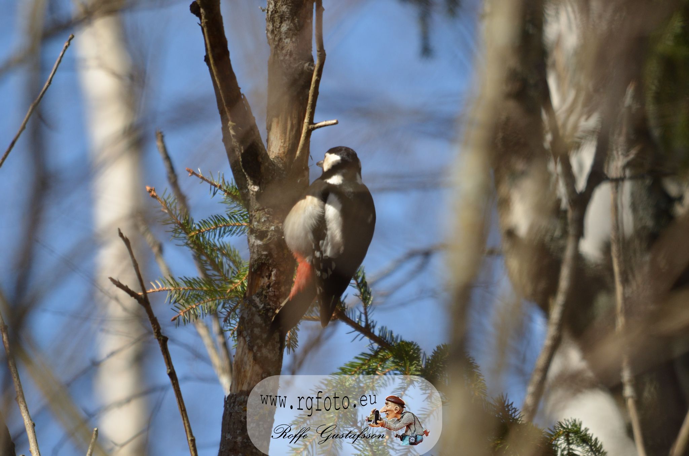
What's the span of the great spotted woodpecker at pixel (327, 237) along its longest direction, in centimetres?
I'd put the great spotted woodpecker at pixel (327, 237) at 21.5 cm.
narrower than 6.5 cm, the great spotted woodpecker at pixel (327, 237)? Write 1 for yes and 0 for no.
0
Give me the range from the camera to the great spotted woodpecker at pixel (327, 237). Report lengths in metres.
It's about 0.829 m away.
